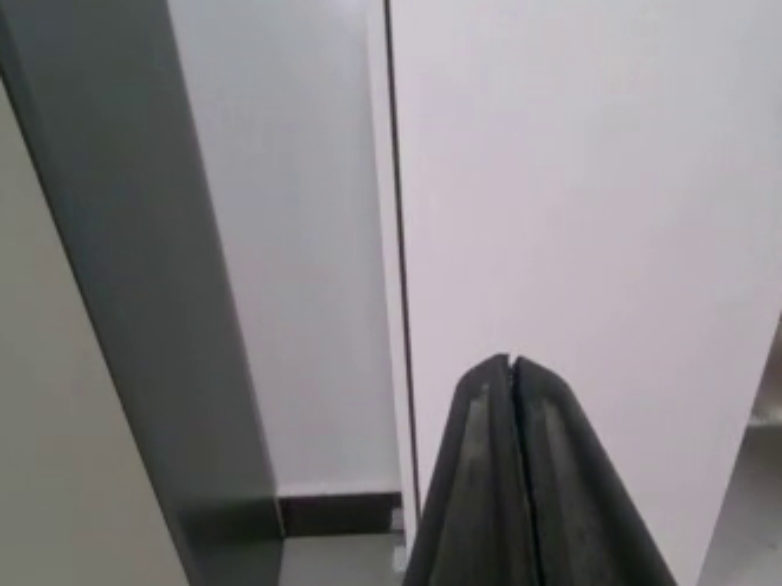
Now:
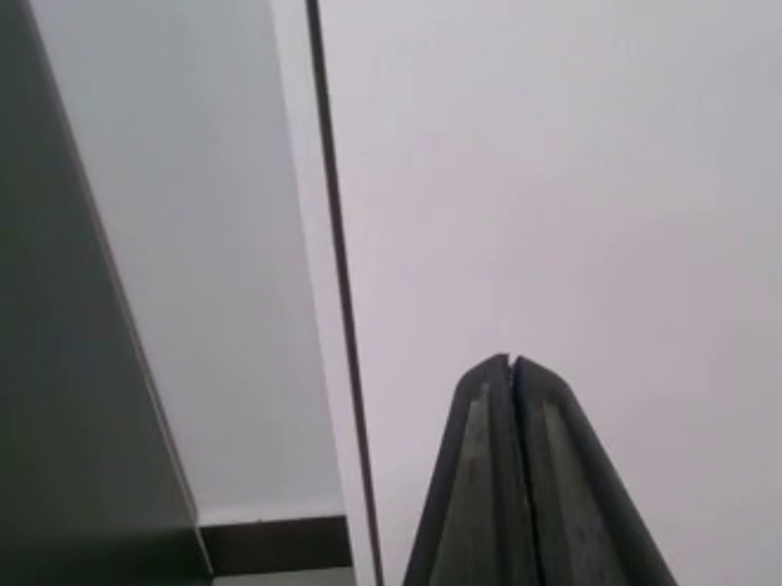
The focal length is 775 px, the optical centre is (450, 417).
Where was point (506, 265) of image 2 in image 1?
[499, 338]
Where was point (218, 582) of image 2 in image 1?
[288, 542]
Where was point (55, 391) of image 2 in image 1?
[205, 398]
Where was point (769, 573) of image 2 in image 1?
[672, 527]
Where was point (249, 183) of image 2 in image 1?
[331, 255]
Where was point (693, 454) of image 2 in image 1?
[614, 447]
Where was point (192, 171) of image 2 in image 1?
[293, 247]
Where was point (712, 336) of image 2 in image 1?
[618, 378]
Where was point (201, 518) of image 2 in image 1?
[280, 490]
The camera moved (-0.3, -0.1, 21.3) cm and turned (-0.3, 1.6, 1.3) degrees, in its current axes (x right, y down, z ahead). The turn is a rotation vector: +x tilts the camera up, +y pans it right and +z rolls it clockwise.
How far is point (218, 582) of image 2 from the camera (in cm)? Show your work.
Same point in image 1: (288, 542)
Lens distortion: small
Corrected for the turn = (288, 542) rotated by (0.3, -1.6, -1.3) degrees = (268, 543)
Disparity in x = 268 - 218 = 50 px
Pixels from centre = 268 - 450 = -182 px
Depth = (focal length * move right - pixels from centre * move ahead) / disparity = (775 * (-0.3) - (-182) * 21.3) / 50 = (-232.5 - (-3876.6)) / 50 = 3644.1 / 50 = 72.9 cm
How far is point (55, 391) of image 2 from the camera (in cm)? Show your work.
Same point in image 1: (205, 398)
Lens distortion: small
Corrected for the turn = (205, 398) rotated by (0.3, -1.6, -1.3) degrees = (181, 400)
Disparity in x = 181 - 55 = 126 px
Pixels from centre = 181 - 450 = -269 px
Depth = (focal length * move right - pixels from centre * move ahead) / disparity = (775 * (-0.3) - (-269) * 21.3) / 126 = (-232.5 - (-5729.7)) / 126 = 5497.2 / 126 = 43.6 cm
